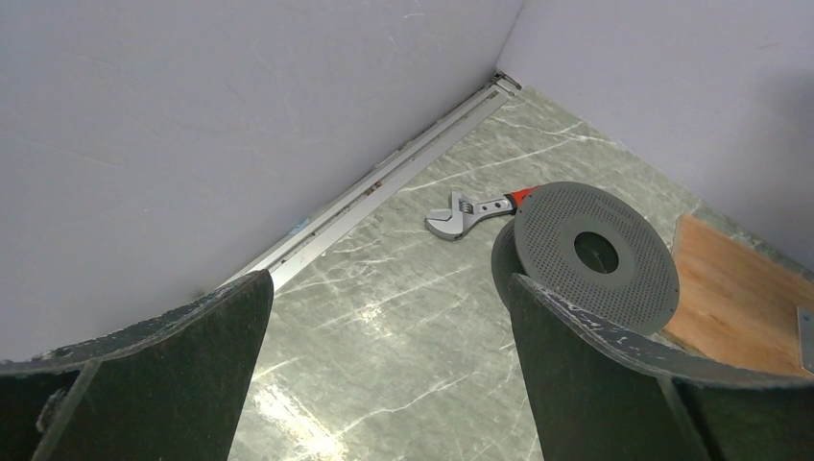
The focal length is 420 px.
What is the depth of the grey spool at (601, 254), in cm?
45.5
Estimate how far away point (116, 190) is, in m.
0.276
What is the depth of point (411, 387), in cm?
40.0
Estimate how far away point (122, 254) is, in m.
0.318
